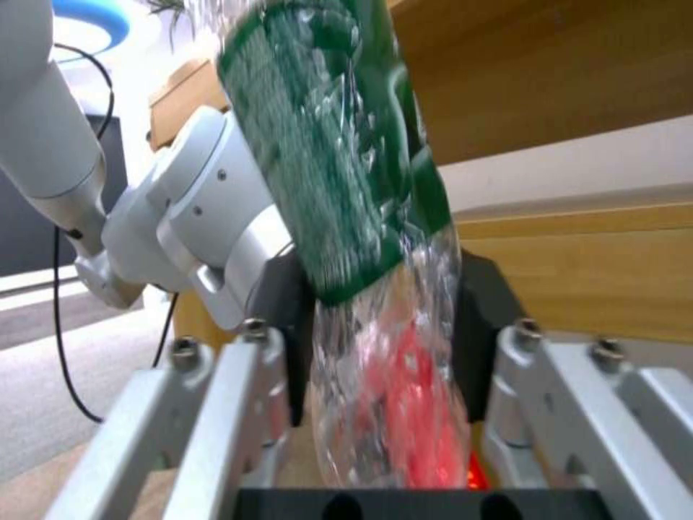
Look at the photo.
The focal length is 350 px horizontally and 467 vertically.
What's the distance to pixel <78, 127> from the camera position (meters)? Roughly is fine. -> 0.37
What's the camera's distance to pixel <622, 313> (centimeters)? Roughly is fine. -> 31
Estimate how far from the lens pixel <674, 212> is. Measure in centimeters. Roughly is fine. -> 29
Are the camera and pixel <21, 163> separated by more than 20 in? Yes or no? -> no
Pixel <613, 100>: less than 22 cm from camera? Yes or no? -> no
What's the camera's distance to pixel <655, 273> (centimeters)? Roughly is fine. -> 30
